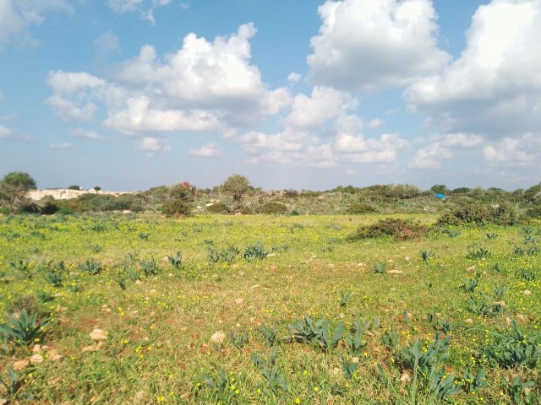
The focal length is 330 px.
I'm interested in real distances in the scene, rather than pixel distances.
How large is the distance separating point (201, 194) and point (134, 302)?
169ft

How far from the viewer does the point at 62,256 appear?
10.6m

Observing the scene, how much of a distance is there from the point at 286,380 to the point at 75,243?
476 inches

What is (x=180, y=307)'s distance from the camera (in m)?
5.77

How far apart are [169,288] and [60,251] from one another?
6481 mm

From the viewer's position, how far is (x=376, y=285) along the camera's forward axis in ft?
23.3

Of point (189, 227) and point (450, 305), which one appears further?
point (189, 227)

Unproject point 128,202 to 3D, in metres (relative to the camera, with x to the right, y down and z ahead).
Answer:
(-20.11, -0.06, 46.34)

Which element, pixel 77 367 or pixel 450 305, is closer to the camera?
pixel 77 367

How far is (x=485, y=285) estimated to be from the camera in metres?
6.72

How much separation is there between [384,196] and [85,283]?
162 feet

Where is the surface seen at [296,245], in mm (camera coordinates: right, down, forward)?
(1035, 1713, 13094)

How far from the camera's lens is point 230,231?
17.2 m

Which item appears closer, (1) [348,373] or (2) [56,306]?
(1) [348,373]

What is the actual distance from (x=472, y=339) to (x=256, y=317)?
123 inches

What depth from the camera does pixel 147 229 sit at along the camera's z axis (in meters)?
17.6

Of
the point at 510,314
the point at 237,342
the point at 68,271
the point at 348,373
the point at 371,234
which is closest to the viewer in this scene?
the point at 348,373

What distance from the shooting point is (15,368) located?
3.76 m

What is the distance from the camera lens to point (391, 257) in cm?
998

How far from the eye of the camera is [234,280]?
305 inches

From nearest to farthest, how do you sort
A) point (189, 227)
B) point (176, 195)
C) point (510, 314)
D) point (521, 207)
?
1. point (510, 314)
2. point (189, 227)
3. point (521, 207)
4. point (176, 195)

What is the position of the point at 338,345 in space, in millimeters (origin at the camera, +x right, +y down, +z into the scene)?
(908, 1913, 4355)

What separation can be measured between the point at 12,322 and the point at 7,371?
77 centimetres
